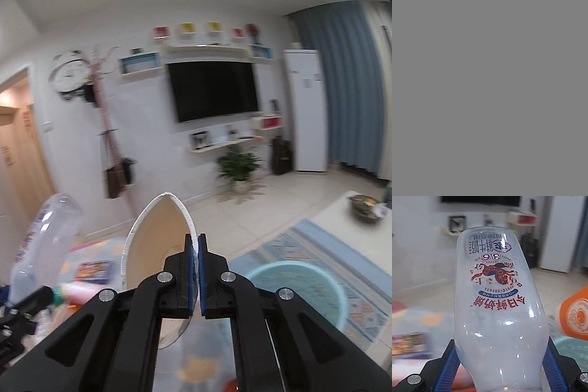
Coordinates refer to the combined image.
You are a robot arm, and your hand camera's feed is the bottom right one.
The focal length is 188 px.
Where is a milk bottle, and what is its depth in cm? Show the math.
Pixel: (498, 313)
Edge pixels: (454, 335), (547, 329)
Size in the image = √((547 - 454)² + (335 - 329)²) = 93 px
True size ≈ 5.5 cm
Depth = focal length × true size / size in the image = 188 × 5.5 / 93 = 11.1 cm
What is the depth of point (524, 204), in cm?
227.4
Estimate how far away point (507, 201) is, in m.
1.995
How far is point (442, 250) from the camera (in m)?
1.797
